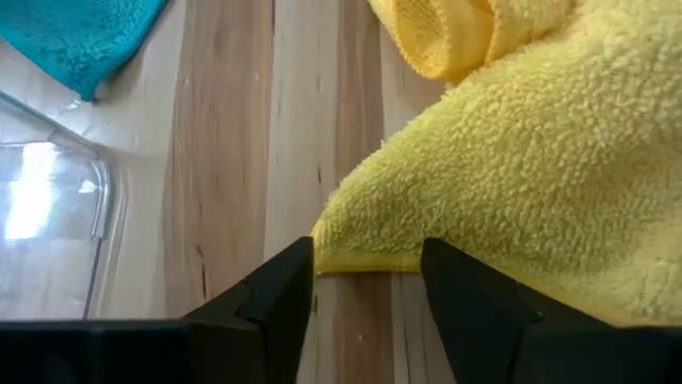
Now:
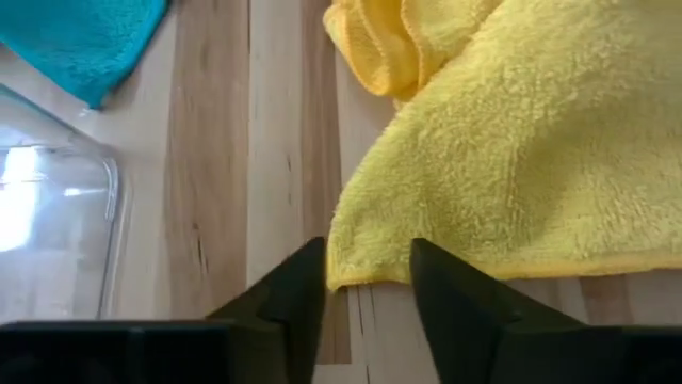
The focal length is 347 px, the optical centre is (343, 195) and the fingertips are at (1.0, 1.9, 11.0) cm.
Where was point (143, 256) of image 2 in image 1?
[134, 284]
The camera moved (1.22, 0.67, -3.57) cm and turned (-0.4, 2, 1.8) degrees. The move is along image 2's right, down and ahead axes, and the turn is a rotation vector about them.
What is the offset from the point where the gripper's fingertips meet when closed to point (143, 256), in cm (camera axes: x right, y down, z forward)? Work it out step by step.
In image 1: (134, 284)
Lens distortion: small
With the camera's turn undone = (134, 284) rotated by (0.4, -2, -1.8) degrees = (120, 290)
Parallax in y = 290 - 256 = 34 px
Pixels from centre = 290 - 195 = 95 px
Depth = (focal length * move down - pixels from centre * move ahead) / parallax = (347 * 0.67 - 95 * (-3.57)) / 34 = (232.49 - (-339.15)) / 34 = 571.64 / 34 = 16.8 cm
Right of the camera = (x - centre x) * depth / focal length = (143 - 343) * 16.8 / 347 = -9.7 cm
Down from the camera = (y - centre y) * depth / focal length = (256 - 195) * 16.8 / 347 = 3.0 cm
From the fingertips = (right, down, depth) - fingertips = (-9.7, 3.0, 16.8) - (1.0, 1.9, 11.0) = (-10.7, 1.1, 5.8) cm
Between the fingers? no
